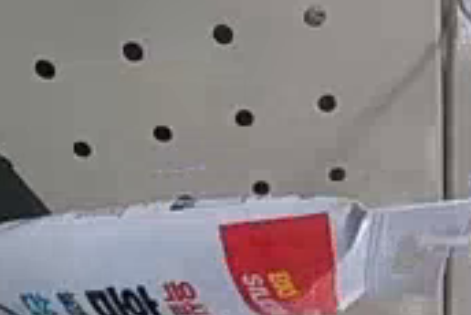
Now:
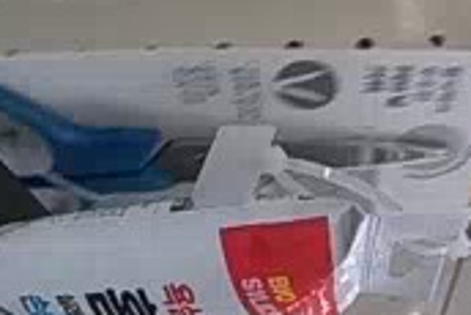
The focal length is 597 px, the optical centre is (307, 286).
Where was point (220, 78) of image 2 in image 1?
out of view
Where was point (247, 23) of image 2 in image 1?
out of view
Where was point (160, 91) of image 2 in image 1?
out of view
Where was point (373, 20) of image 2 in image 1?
out of view
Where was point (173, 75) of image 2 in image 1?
out of view
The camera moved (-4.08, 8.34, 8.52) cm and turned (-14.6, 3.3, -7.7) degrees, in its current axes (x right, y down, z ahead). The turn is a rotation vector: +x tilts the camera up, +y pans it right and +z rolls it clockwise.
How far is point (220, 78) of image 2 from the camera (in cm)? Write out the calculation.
Match in image 1: out of view, so can't triangulate
Depth ≈ 15.6 cm
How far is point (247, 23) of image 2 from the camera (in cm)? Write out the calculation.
Match in image 1: out of view, so can't triangulate
Depth ≈ 23.3 cm
